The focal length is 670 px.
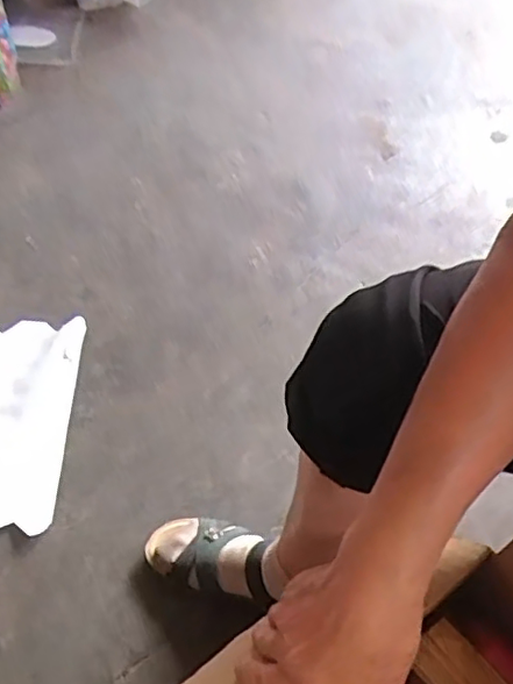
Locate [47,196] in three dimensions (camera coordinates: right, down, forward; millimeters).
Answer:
(-311, -215, 1006)

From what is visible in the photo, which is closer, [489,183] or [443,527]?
[443,527]

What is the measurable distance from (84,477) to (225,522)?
183 mm

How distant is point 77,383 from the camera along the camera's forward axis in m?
0.863

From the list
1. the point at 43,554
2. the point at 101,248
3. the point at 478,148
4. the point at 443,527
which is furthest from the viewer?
the point at 478,148

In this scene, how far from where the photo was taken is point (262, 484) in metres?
0.811

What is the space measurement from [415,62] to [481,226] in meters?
0.379

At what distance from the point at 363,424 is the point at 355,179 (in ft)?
2.376

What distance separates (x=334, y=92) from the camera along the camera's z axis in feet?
3.806

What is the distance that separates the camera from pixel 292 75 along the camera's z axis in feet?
3.842

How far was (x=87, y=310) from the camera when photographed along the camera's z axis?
925mm

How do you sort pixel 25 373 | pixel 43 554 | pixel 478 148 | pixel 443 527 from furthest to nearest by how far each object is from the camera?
1. pixel 478 148
2. pixel 25 373
3. pixel 43 554
4. pixel 443 527

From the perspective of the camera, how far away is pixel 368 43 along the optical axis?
48.97 inches

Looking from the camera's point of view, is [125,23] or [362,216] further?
[125,23]

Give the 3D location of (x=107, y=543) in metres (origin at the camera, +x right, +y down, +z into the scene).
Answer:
(-0.171, 0.232, 0.748)

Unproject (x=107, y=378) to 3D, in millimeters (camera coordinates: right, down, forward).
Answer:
(-195, 48, 872)

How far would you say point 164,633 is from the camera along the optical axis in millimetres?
693

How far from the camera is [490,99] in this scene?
1.148 meters

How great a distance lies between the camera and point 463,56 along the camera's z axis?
3.927 ft

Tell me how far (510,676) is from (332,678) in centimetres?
16.1

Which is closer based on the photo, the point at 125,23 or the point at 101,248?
the point at 101,248

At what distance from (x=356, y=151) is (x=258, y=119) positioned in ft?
0.548

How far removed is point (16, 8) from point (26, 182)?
21.45 inches
